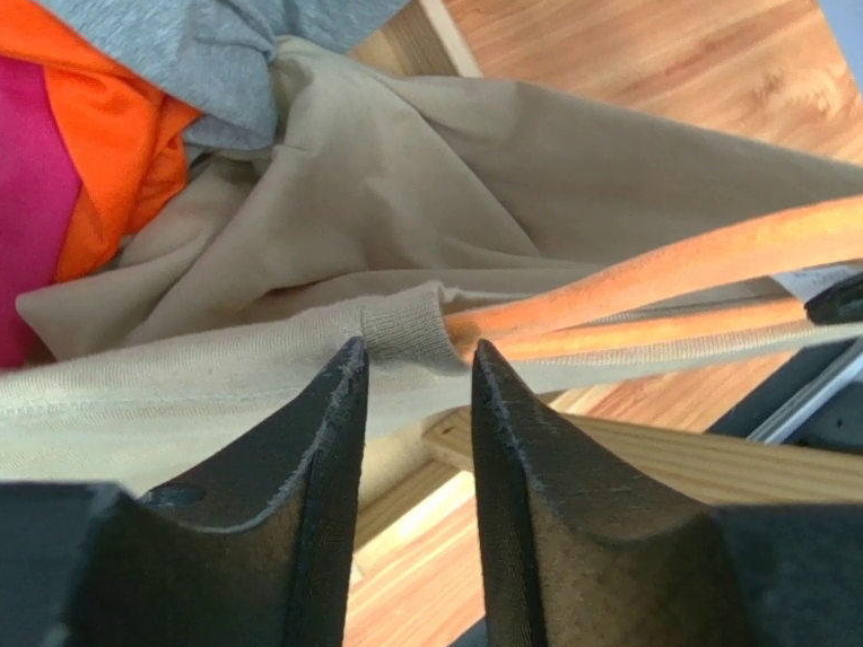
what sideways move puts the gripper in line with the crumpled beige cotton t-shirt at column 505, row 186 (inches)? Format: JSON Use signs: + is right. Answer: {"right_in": 1.7}
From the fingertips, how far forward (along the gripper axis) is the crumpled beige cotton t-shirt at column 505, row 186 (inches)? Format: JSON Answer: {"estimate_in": 8.0}
